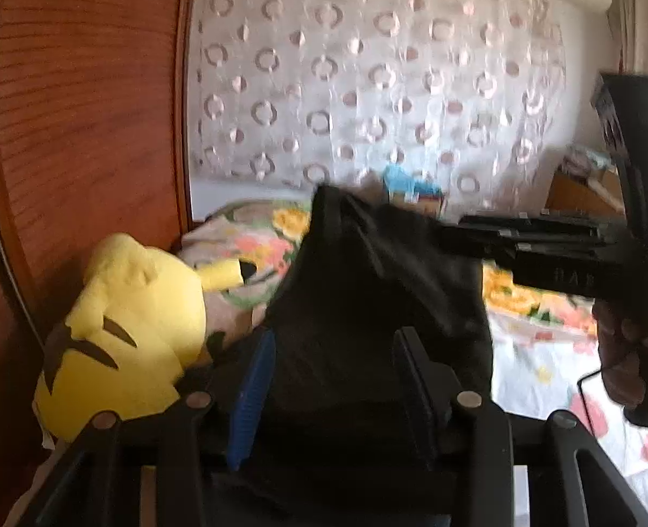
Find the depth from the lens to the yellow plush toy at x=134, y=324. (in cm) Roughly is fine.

It's 40 cm away.

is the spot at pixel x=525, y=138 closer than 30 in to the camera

No

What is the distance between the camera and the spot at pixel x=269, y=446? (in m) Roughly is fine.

The spot at pixel x=269, y=446 sits about 0.13 m away.

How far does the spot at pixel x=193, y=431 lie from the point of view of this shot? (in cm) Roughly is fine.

Approximately 7 cm.

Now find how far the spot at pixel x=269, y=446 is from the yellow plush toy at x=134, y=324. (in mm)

About 365 mm apart.

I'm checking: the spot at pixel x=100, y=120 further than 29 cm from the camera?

Yes

